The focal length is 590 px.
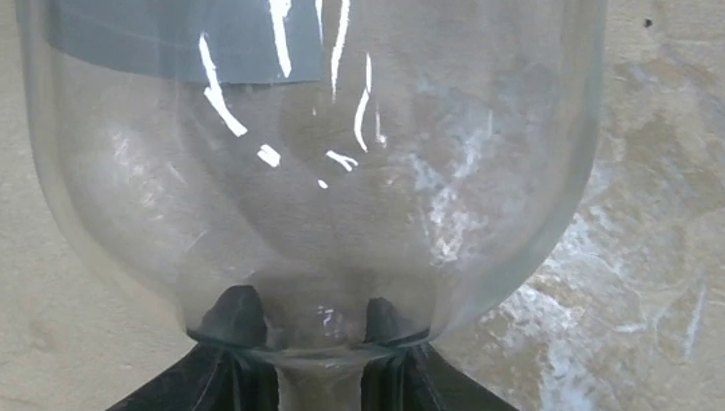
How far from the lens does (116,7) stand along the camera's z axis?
15.1cm

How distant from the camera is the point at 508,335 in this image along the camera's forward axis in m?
0.156

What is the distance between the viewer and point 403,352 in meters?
0.132

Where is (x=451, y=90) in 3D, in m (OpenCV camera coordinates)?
(0.023, -0.029, 0.154)

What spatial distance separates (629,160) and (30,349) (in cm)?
16.9

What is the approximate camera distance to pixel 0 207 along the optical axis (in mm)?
152

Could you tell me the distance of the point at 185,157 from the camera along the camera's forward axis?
155 mm

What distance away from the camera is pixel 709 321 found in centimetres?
15.7

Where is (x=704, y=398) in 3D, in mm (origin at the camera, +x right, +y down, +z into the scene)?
(92, 52, 158)

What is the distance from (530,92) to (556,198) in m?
0.028

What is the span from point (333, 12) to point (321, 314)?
7.9cm

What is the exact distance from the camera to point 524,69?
0.503 ft

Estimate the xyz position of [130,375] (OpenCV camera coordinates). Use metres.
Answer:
(-0.065, 0.047, 0.156)

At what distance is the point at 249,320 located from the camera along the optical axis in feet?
0.517

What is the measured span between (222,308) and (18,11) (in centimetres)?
9.4

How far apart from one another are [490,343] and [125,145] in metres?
0.111

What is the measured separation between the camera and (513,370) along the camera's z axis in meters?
0.157
